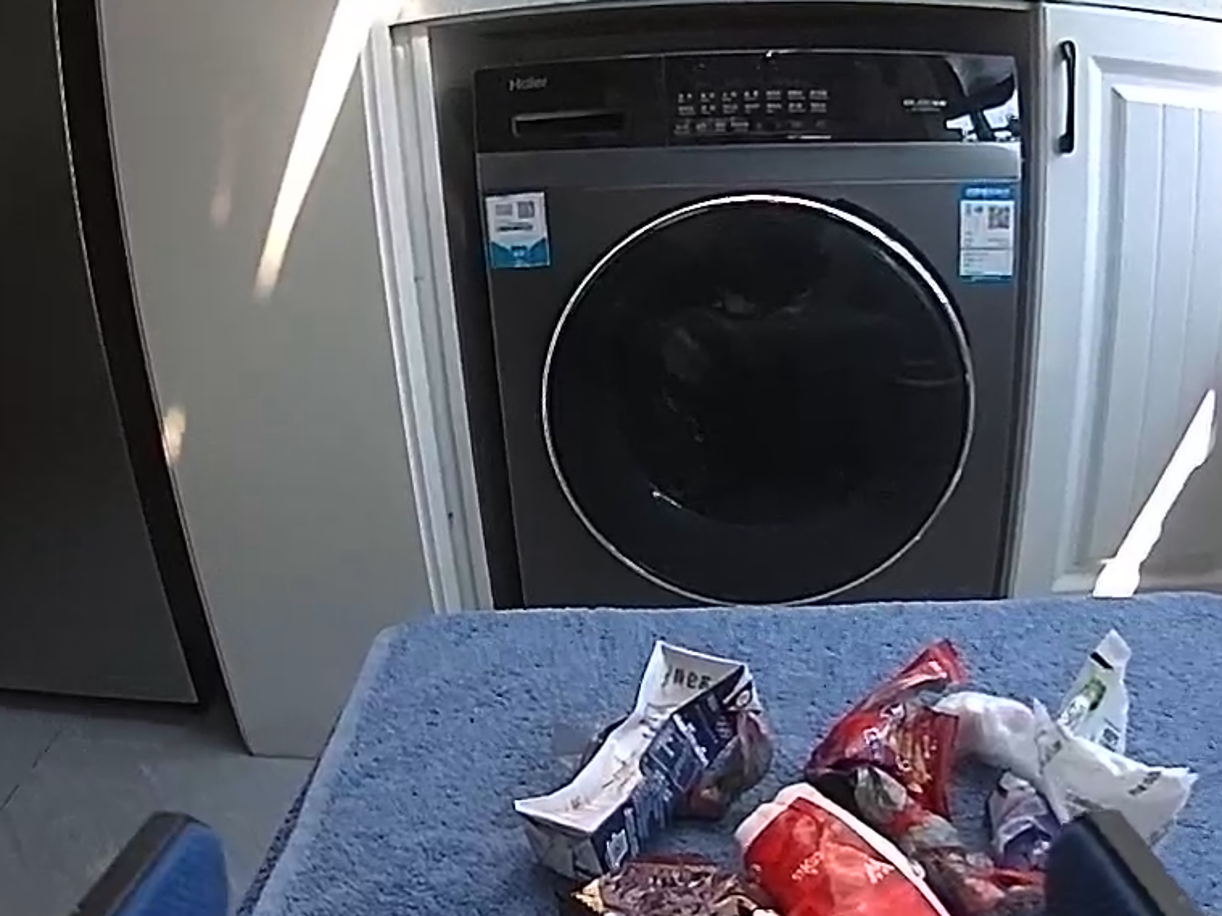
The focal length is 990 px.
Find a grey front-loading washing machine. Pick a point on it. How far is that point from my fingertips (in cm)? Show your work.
Where the fingertips would meet: at (633, 788), depth: about 13.1 cm
Grey front-loading washing machine: at (744, 284), depth: about 102.8 cm
Forward = object depth - fingertip depth = 102.8 - 13.1 = 89.7 cm
Right of the fingertips: about 11.7 cm
Down from the fingertips: about -29.8 cm
Total distance = sqrt(forward^2 + right^2 + down^2) = sqrt(89.7^2 + 11.7^2 + (-29.8)^2) = 95.2 cm
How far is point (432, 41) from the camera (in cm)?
98.5
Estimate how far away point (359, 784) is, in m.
0.499
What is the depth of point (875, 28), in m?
0.946
